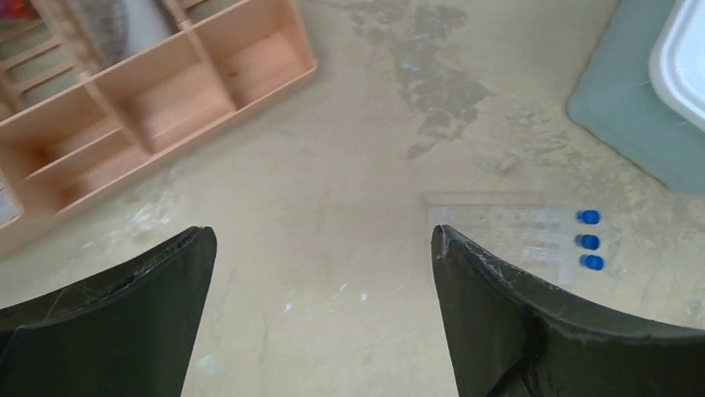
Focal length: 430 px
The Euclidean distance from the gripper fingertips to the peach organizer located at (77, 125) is 30.0 centimeters.
